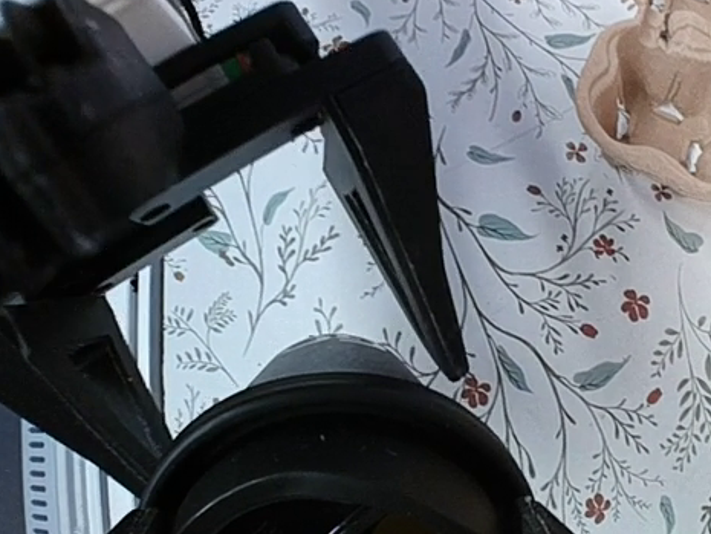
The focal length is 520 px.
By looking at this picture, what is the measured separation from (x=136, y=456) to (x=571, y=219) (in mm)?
240

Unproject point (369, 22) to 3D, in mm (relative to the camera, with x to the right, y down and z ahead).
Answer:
(11, -174, 344)

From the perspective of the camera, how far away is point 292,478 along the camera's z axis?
0.258 feet

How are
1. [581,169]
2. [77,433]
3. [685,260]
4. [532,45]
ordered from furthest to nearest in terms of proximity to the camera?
[532,45]
[581,169]
[685,260]
[77,433]

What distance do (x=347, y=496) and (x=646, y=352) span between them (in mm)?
219

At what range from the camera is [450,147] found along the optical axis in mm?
299

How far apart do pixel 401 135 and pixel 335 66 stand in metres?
0.021

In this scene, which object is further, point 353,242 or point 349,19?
point 349,19

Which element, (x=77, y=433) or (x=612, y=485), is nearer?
(x=77, y=433)

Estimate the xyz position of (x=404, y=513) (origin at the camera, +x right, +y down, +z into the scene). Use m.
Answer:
(0.008, 0.040, 0.078)

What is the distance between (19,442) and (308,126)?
35.6 cm

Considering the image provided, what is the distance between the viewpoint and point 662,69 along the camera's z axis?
25.1 cm

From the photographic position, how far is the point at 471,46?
31.6 cm

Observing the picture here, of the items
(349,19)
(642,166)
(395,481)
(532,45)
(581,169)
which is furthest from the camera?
(349,19)

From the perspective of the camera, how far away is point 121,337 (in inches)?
6.13

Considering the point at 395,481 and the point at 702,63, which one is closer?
the point at 395,481

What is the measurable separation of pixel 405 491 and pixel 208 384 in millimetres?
239

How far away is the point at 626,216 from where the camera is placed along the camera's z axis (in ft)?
0.853

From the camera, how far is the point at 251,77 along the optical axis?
4.13 inches

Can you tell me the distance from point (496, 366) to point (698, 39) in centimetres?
21.6

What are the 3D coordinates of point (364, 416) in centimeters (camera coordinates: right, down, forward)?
(0.2, 2.7, 9.1)

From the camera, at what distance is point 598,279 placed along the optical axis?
25.5 centimetres

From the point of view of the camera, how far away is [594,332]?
24.8cm
